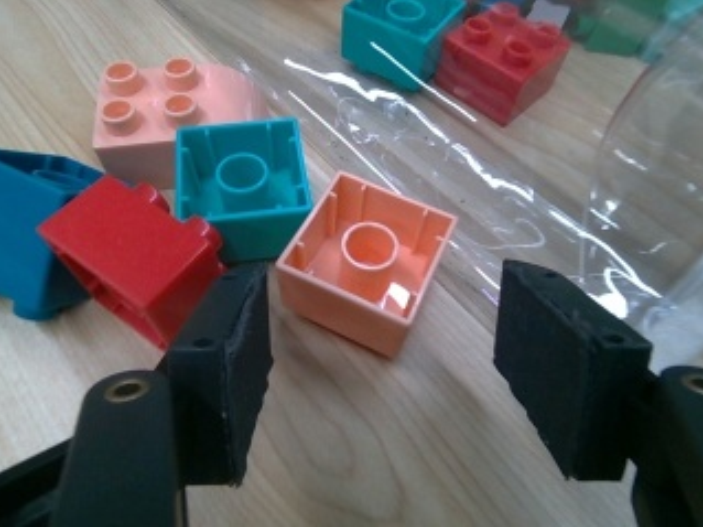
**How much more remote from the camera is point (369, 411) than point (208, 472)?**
0.045 m

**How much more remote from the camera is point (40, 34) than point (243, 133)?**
0.050 m

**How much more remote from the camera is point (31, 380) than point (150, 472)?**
0.060 m

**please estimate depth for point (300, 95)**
0.165 m

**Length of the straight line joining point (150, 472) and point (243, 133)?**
0.094 m

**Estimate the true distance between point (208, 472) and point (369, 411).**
0.051 m

